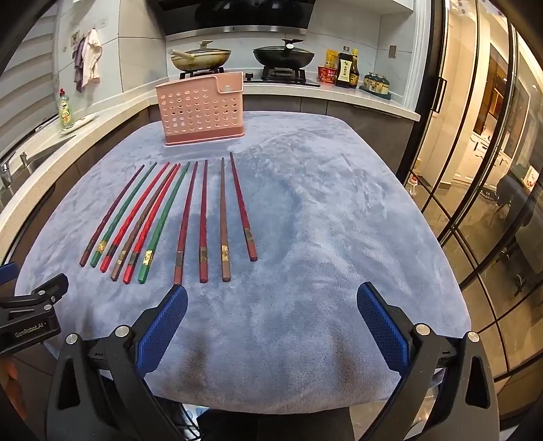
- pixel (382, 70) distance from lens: 38.4 inches
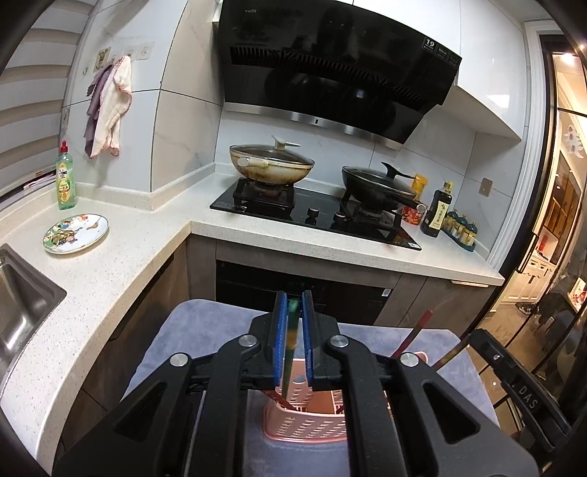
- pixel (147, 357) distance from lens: 11.0 inches
